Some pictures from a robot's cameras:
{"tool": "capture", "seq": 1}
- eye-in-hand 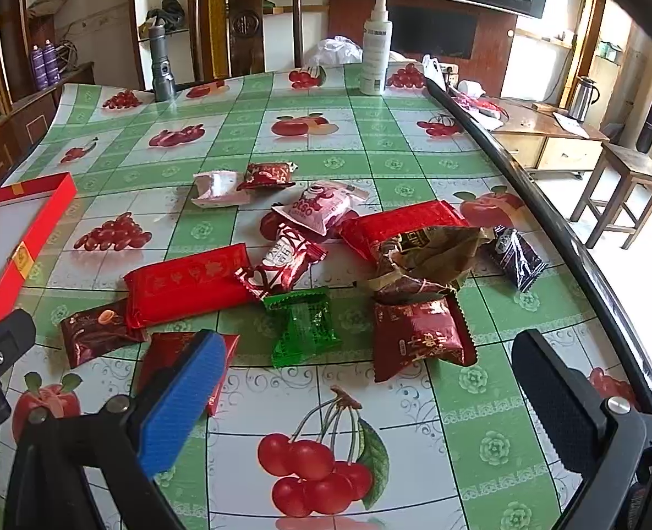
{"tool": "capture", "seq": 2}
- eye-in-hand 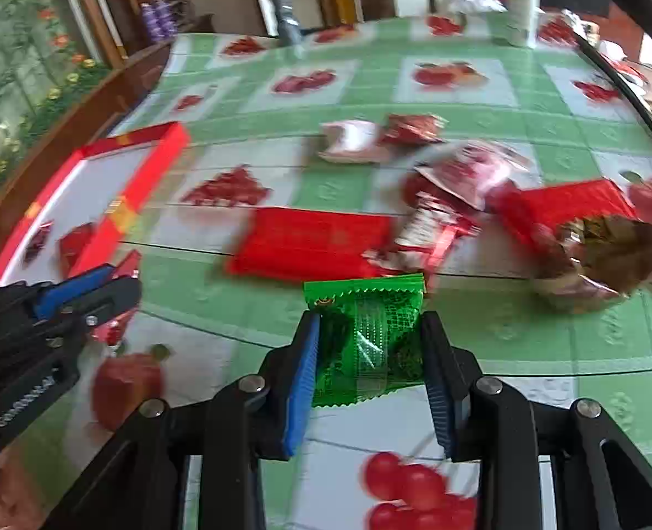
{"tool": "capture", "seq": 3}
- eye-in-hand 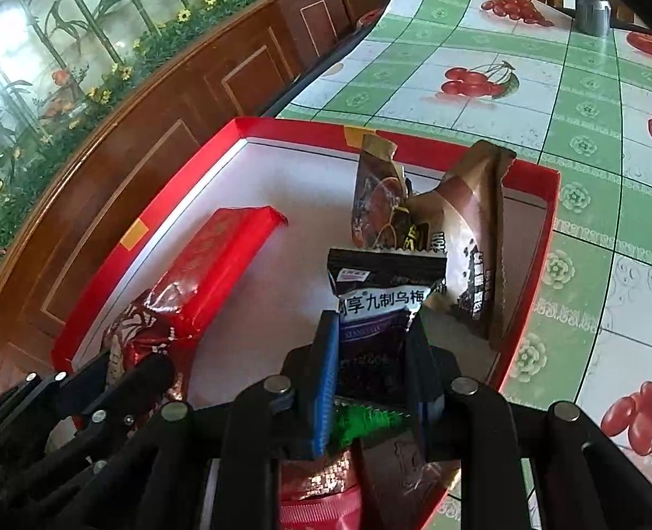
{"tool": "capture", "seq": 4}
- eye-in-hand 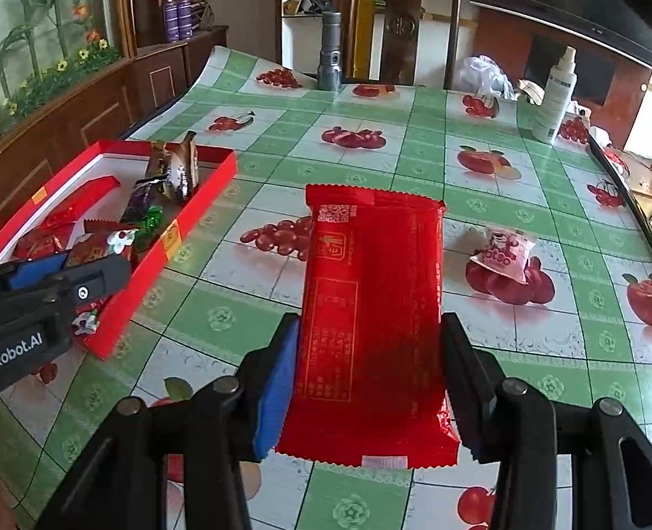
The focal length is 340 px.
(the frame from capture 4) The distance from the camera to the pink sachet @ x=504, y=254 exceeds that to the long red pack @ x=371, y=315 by 14.0 centimeters.
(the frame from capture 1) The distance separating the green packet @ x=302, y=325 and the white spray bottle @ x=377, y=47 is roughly 46.5 centimeters.
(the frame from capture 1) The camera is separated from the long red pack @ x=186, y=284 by 22.6 centimeters.
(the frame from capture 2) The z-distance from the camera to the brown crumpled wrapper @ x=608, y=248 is 12.5 centimeters.
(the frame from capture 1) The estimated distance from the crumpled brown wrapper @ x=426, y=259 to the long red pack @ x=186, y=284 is 16.4 centimeters.
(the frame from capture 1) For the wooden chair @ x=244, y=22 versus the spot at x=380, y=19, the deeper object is the wooden chair @ x=244, y=22.
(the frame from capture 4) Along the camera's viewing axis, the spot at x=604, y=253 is 28.1 centimeters out.
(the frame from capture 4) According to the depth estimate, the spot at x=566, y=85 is 36.6 centimeters from the camera.
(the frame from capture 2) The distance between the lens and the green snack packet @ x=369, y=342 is 11.0 centimeters.
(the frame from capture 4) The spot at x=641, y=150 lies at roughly 128.0 centimeters from the camera.
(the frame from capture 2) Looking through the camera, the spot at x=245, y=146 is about 32.5 centimeters away.
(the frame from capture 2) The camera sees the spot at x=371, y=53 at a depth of 41.4 centimeters.
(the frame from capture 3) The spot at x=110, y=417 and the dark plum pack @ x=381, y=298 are 11.3 centimeters apart.
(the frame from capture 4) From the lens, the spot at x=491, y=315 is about 24.2 centimeters away.
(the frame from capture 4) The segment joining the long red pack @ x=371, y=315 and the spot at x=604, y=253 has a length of 33.2 centimeters.
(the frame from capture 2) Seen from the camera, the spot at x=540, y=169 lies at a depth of 21.8 centimeters.
